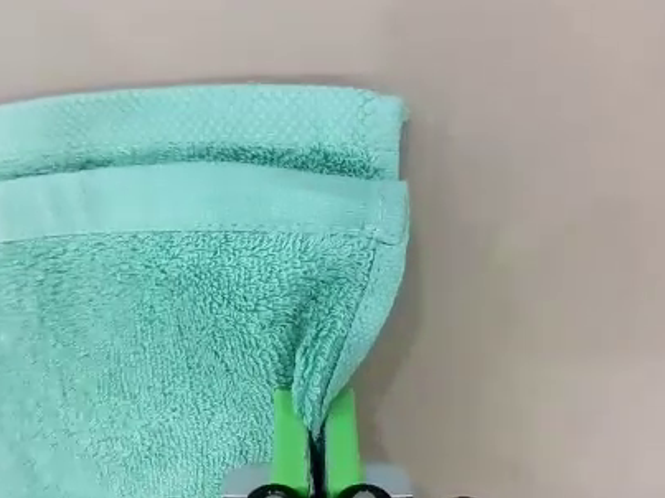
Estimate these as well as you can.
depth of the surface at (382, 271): 0.13 m
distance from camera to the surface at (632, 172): 0.16 m
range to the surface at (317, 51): 0.16 m
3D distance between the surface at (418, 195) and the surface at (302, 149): 0.04 m
